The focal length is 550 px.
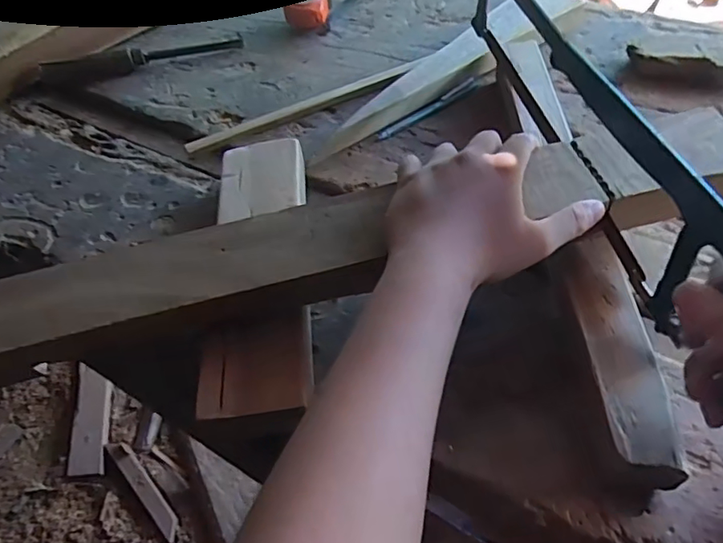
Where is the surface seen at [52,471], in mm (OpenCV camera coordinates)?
(-606, 393, 1078)

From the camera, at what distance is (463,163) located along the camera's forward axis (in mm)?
367

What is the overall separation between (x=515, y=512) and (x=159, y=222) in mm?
398

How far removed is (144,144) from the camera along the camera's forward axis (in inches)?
24.22

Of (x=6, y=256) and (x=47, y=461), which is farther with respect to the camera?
(x=47, y=461)

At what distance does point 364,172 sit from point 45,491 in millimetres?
952

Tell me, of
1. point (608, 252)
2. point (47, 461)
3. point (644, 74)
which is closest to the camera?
point (608, 252)

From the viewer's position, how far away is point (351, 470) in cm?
22.8

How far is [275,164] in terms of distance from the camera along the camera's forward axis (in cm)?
50.8

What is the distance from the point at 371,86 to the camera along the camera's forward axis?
630mm

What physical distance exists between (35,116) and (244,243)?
437 millimetres

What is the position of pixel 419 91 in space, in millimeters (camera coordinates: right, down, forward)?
(61, -190, 579)

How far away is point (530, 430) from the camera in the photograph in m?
0.37

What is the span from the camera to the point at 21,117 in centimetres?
66.5

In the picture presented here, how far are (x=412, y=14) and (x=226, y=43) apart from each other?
0.813ft

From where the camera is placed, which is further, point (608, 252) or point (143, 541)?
point (143, 541)

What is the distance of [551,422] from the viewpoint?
0.37 meters

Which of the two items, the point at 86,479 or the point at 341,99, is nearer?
the point at 341,99

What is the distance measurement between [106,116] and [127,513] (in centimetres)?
74.3

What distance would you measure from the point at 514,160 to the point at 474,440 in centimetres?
18.9

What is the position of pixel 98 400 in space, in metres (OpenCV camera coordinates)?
(-0.538, 0.263, 1.124)

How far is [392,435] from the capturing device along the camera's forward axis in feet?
0.80

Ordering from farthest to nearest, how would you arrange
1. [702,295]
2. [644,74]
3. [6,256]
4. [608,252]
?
[644,74] > [6,256] > [608,252] > [702,295]
